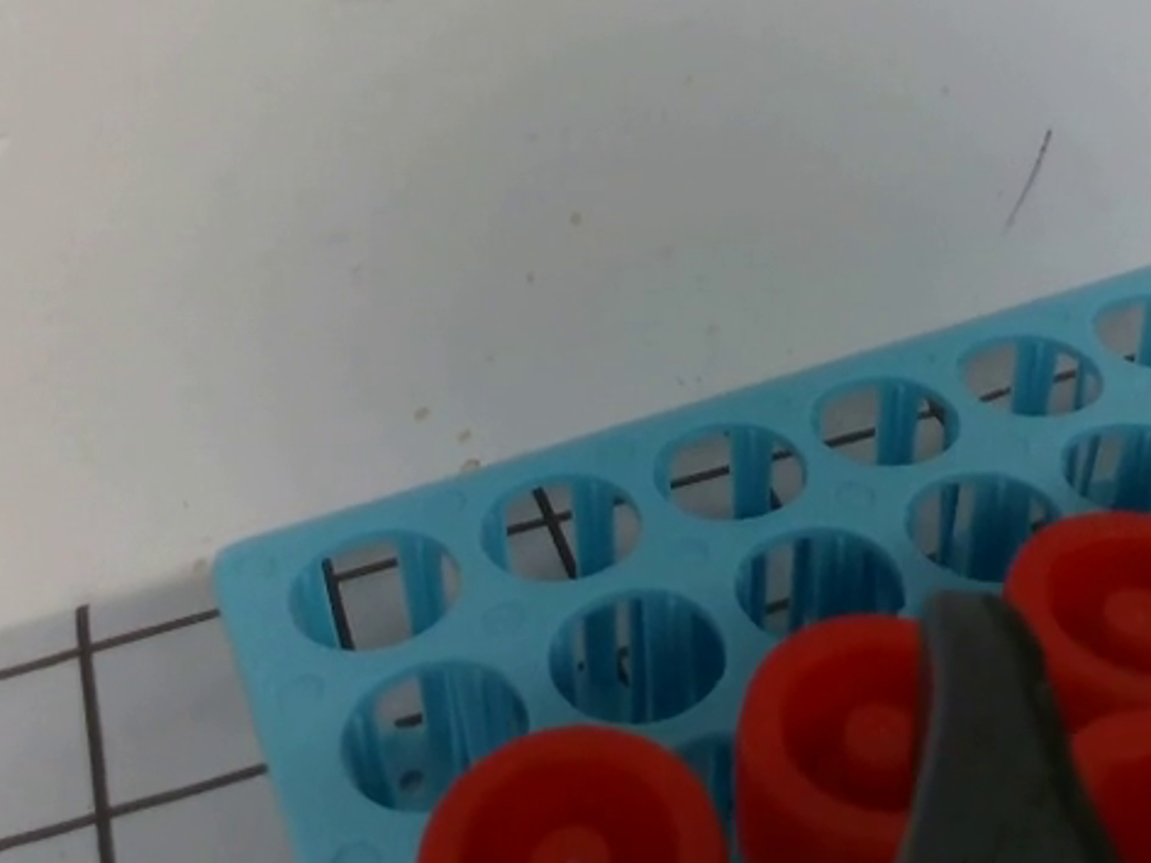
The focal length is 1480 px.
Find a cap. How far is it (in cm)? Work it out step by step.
Pixel: (576, 808)
Edge pixels: (435, 809), (713, 809)
Size in the image = 713 - 435 = 278 px
Real size: about 2.6 cm
Depth = focal length * real size / size in the image = 1480 * 2.6 / 278 = 13.8 cm
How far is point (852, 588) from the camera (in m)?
0.249
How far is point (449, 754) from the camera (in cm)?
22.9
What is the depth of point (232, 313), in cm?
29.7
